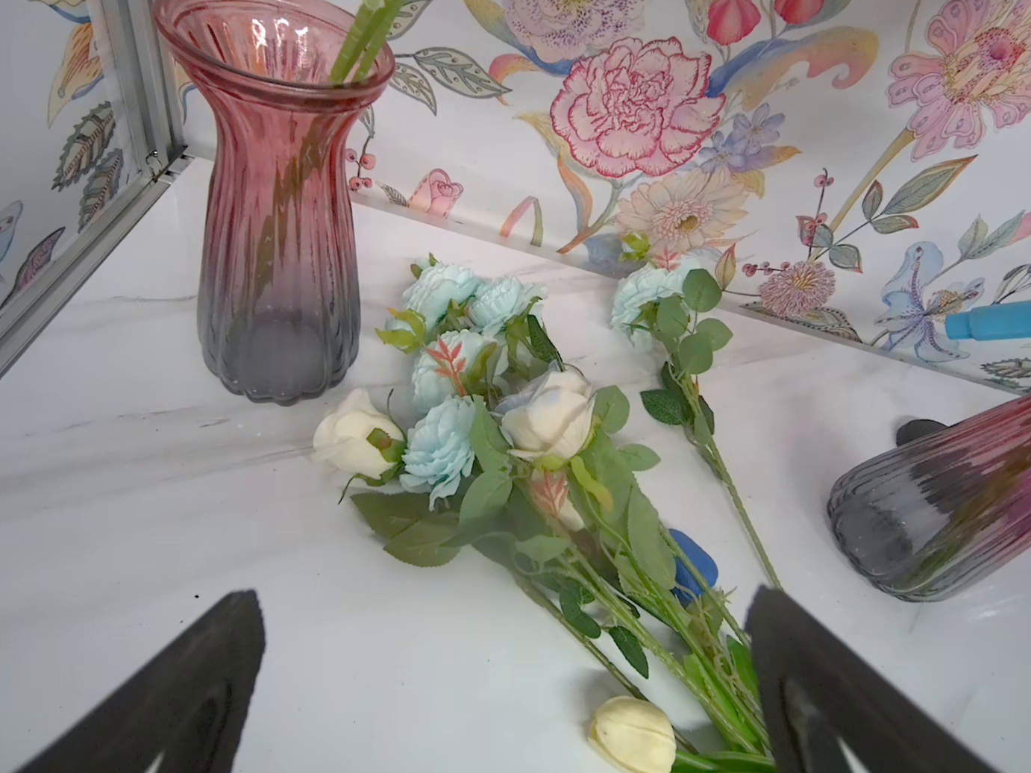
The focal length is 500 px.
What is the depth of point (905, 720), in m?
0.063
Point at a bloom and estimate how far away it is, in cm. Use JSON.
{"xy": [999, 42], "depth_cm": 43.3}
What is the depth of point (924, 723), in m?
0.063
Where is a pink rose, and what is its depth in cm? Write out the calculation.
Pixel: (635, 116)
Edge pixels: (610, 48), (670, 171)
Size in the image = sqrt((670 - 610)**2 + (171 - 48)**2) = 137 px
Physical size ~ 13.0 cm
Depth = focal length * physical size / size in the image = 500 * 13.0 / 137 = 47.4 cm
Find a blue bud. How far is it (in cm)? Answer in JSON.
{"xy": [690, 589], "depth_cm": 31.5}
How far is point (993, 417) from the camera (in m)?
0.345
